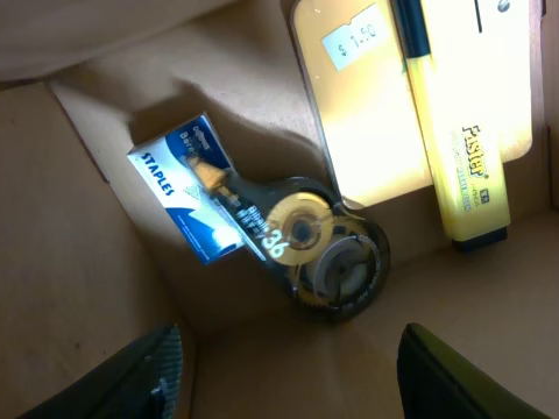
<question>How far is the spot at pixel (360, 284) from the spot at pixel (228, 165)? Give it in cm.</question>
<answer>7.5</answer>
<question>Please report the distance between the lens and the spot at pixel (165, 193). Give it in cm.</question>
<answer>13.8</answer>
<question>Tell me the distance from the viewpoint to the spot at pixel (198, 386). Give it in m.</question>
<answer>0.158</answer>
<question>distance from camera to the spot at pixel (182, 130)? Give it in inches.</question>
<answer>5.2</answer>
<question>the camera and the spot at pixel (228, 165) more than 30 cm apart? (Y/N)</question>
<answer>N.</answer>
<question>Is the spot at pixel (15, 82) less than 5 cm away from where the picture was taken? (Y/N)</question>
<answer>N.</answer>
